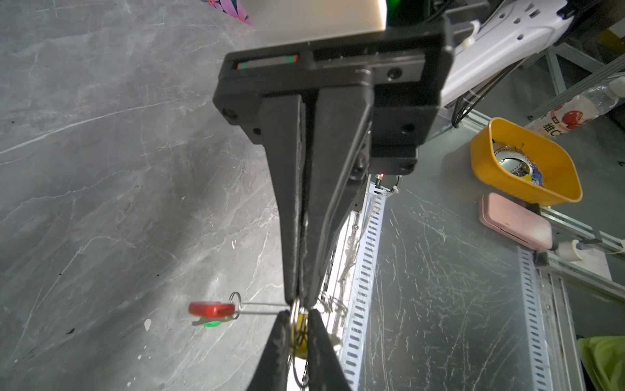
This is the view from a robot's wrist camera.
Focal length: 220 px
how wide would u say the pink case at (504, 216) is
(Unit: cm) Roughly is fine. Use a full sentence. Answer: The breadth of the pink case at (504, 216) is about 8 cm.
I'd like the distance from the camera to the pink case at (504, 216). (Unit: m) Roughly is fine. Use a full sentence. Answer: Along the camera's viewing axis, the pink case at (504, 216) is 0.48 m out.
